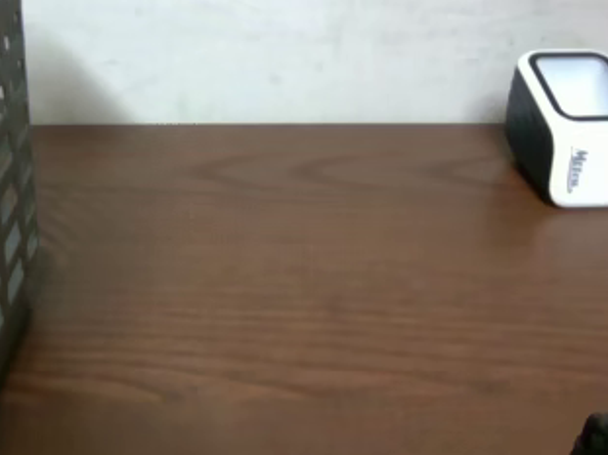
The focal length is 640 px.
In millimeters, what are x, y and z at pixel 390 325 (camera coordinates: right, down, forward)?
(49, 57, 375)

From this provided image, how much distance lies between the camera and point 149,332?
0.363 metres

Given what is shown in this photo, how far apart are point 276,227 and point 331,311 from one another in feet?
0.324

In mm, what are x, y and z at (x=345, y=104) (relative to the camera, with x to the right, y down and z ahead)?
(38, -118, 614)

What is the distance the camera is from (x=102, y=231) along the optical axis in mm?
449

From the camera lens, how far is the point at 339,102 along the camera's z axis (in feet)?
2.009

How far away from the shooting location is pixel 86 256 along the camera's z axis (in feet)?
1.388

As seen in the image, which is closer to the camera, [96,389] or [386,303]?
[96,389]

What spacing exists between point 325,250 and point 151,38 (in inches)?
10.77

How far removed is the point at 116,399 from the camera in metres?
0.319

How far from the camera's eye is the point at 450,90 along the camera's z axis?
2.013ft

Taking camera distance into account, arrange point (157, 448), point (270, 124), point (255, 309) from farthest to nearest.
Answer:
point (270, 124) > point (255, 309) > point (157, 448)

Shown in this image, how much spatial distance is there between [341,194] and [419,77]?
0.171 metres

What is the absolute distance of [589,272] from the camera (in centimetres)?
42.6

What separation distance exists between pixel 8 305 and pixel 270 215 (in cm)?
20.1

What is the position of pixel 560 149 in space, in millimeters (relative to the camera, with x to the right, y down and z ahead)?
(184, -57, 471)

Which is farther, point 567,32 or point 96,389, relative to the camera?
point 567,32

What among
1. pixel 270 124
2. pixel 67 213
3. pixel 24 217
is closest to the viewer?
pixel 24 217

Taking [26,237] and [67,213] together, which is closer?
[26,237]

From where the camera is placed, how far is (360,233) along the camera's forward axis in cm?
45.9

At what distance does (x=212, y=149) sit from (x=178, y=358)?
266 mm

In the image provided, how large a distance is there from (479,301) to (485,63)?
29.3 cm

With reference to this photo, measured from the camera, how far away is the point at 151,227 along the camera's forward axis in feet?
1.497
